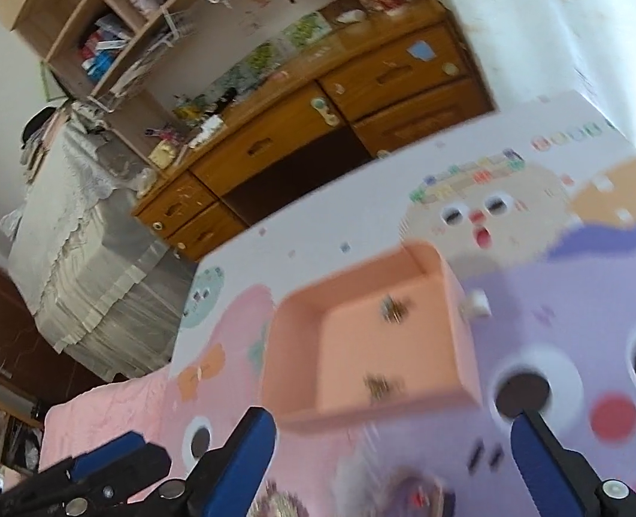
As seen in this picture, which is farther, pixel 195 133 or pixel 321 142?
pixel 195 133

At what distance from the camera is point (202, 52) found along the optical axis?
1415mm

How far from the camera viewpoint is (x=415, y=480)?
8.58 inches

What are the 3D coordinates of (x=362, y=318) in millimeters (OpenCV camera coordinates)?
(41, 55, 339)

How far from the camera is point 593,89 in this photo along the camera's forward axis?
30.0cm

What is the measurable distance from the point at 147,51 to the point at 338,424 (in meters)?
1.398

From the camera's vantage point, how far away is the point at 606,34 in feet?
0.672

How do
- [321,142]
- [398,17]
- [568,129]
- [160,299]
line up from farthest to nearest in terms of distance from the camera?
[160,299], [321,142], [398,17], [568,129]

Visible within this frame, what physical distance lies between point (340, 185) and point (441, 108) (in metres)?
0.526

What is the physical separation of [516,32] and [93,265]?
5.736 feet

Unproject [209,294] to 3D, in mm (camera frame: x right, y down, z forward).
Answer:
(-173, 51, 571)

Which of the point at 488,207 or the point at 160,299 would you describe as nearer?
the point at 488,207

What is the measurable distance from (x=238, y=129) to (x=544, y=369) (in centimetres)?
101.2

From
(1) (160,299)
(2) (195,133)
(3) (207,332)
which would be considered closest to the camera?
(3) (207,332)

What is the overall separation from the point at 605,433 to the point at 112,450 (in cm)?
31.0

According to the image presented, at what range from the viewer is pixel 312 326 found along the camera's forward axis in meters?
0.368

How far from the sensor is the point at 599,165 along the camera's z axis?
0.902ft

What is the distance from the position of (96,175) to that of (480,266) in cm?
161.3

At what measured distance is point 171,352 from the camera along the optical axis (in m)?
1.889

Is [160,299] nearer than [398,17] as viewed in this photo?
No

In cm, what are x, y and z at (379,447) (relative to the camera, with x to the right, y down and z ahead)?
(4.3, 14.1, 25.1)

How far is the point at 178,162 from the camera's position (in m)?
1.245

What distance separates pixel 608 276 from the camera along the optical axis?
0.214m
